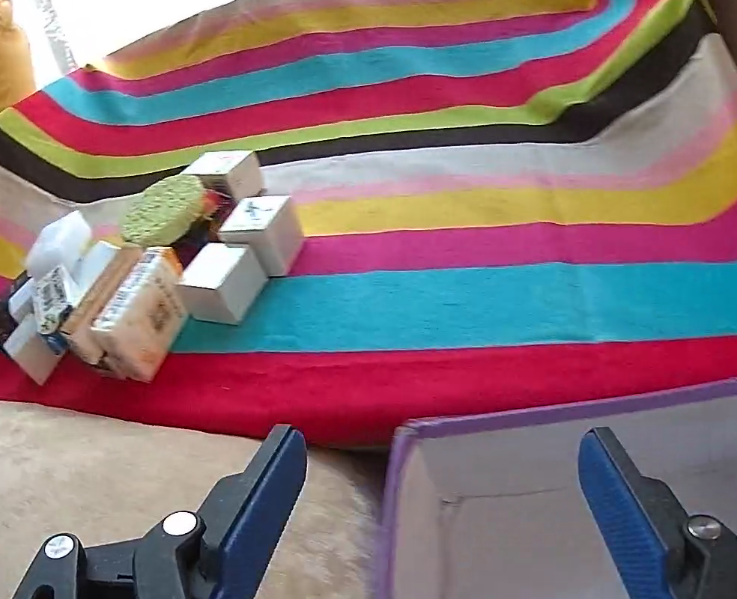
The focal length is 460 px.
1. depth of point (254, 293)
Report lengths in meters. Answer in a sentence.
Along the camera's viewing axis, point (254, 293) is 0.301m out.
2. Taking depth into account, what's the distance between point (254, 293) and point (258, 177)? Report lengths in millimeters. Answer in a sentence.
In the real scene, point (254, 293) and point (258, 177) are separated by 151mm, point to point.
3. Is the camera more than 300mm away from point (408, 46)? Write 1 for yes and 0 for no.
1
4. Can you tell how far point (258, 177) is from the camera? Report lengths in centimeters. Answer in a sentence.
Point (258, 177) lies at roughly 40.5cm from the camera.
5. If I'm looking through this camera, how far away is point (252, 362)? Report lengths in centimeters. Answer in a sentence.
In camera coordinates, point (252, 362) has a depth of 26.6cm.
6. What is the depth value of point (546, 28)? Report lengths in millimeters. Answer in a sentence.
Point (546, 28) appears at a camera distance of 467mm.
